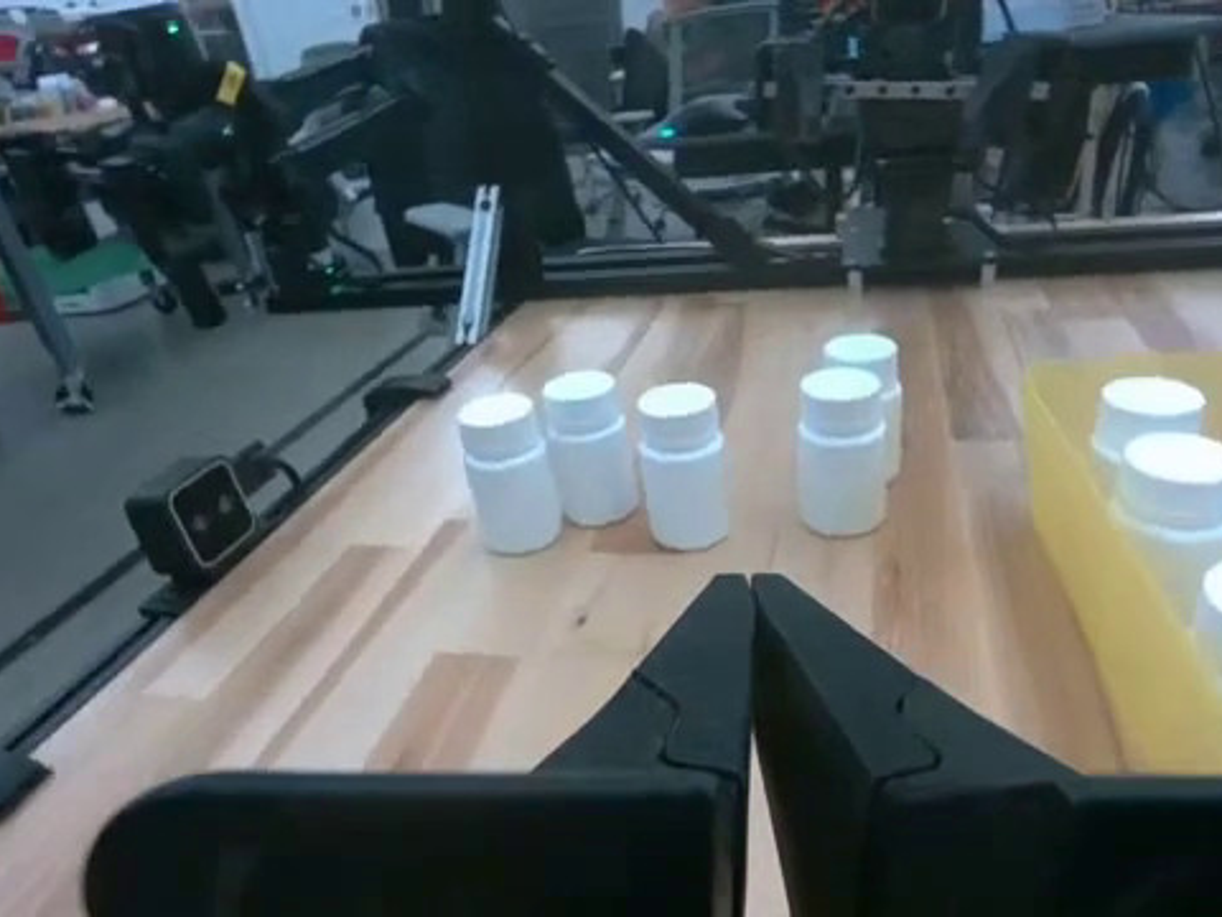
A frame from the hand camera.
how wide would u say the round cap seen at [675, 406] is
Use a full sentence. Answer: The round cap seen at [675, 406] has a width of 32 millimetres.
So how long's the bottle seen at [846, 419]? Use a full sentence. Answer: The true length of the bottle seen at [846, 419], not its pixel size, is 78 millimetres.
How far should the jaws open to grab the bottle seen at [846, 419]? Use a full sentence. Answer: To grasp the bottle seen at [846, 419], the gripper must open about 38 millimetres.
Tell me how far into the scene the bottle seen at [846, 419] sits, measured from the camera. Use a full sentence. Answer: The distance between the lens and the bottle seen at [846, 419] is 358 millimetres.
